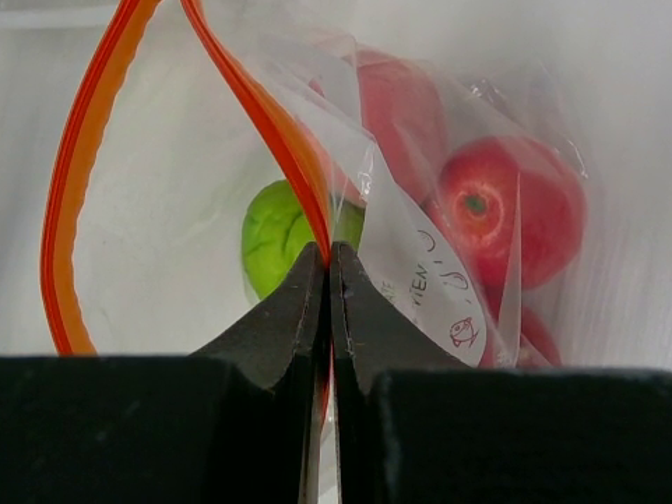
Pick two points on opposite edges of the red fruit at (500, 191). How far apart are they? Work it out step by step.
True size ≈ 7.8 cm
Endpoints: (465, 145), (559, 270)
Size in the image = √((559 − 465)² + (270 − 145)²) = 156 px
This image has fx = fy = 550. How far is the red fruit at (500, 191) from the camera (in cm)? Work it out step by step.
Distance from the camera = focal length × true size ÷ size in the image = 550 × 7.8 ÷ 156 = 27.5 cm
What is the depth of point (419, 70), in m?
0.343
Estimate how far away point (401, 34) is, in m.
0.364
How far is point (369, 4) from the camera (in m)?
0.378
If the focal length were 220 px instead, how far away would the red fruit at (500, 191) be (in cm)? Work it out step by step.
Distance from the camera = focal length × true size ÷ size in the image = 220 × 7.8 ÷ 156 = 11.0 cm
